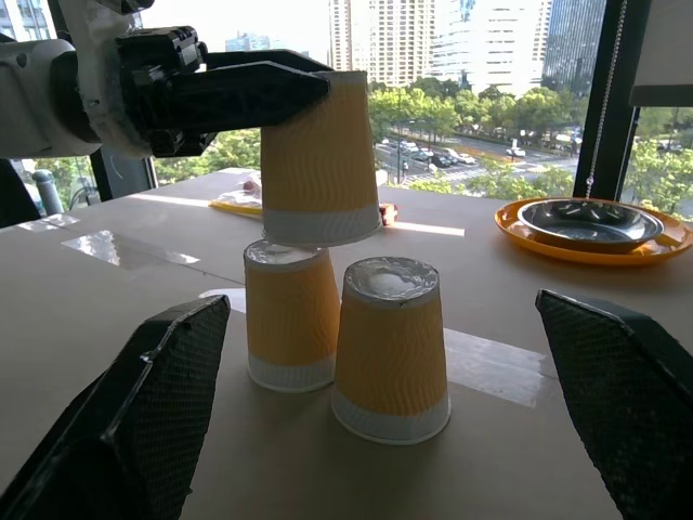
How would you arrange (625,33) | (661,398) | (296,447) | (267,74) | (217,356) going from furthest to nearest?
(625,33)
(296,447)
(267,74)
(217,356)
(661,398)

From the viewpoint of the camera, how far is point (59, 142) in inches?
9.04

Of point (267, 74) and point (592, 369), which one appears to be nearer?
point (592, 369)

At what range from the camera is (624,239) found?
18.56 inches

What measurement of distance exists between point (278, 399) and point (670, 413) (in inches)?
9.60

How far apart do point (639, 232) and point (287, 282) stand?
1.391ft

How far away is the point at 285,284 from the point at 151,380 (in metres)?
0.20

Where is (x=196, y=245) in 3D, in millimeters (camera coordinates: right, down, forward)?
(-182, -22, 546)

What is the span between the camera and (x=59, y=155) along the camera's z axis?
23.6 centimetres

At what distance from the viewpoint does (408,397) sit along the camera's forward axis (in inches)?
9.34

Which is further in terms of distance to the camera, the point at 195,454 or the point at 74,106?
the point at 74,106

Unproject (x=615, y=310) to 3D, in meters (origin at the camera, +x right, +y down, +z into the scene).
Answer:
(0.051, 0.009, 0.080)

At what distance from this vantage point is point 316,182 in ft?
0.73

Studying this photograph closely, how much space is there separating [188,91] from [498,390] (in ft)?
0.81

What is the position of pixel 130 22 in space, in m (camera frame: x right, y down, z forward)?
(-0.106, -0.121, 0.216)

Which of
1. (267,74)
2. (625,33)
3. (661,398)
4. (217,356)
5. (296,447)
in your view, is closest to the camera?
(661,398)

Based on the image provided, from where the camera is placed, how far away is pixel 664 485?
6.3 cm

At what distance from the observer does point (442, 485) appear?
216 mm

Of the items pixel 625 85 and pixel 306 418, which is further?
pixel 625 85

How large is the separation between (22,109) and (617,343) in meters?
0.27

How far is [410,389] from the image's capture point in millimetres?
237

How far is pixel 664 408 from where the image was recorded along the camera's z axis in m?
0.06

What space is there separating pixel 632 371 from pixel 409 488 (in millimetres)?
176
